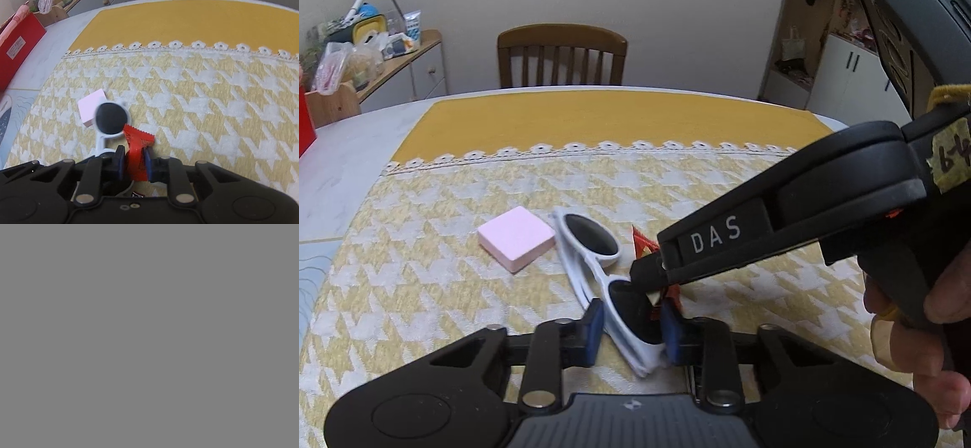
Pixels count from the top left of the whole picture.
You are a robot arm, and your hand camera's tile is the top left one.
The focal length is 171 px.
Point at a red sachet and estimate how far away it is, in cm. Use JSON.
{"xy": [136, 148], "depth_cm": 12.9}
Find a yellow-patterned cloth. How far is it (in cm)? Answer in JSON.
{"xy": [219, 96], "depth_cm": 18.0}
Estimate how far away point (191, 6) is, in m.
0.29
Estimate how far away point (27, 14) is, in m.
0.42
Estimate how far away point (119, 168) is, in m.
0.09
